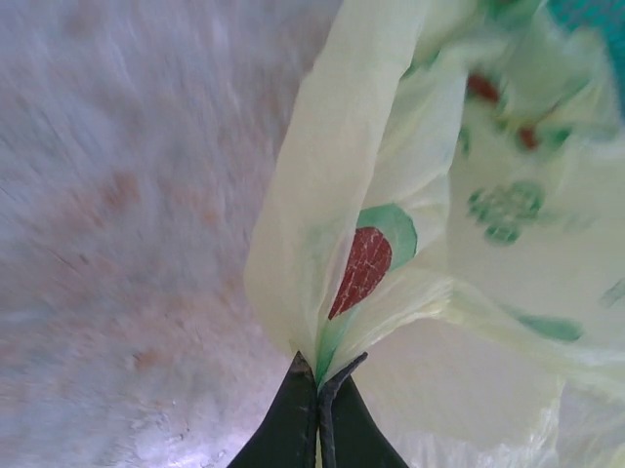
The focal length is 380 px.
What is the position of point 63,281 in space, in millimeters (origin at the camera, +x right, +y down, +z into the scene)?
(-84, 15, 129)

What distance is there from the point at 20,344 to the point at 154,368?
4.3 cm

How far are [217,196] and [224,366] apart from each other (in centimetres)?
7.0

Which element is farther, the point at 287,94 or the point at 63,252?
the point at 287,94

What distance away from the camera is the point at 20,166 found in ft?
0.40

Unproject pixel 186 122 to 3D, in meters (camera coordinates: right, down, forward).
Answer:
(-0.050, -0.045, 0.153)

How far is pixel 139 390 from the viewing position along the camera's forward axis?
14.0cm

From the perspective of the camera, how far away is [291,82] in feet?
0.59

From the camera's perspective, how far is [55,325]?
0.13m

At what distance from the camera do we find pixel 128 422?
0.14 metres

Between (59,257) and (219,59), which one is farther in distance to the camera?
(219,59)

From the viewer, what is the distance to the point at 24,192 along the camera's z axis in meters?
0.12

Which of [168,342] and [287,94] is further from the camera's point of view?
[287,94]

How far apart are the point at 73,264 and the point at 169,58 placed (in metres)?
0.09

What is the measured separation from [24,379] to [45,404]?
0.01 m

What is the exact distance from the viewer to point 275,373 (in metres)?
0.17

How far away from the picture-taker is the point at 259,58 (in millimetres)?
171

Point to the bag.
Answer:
(391, 195)
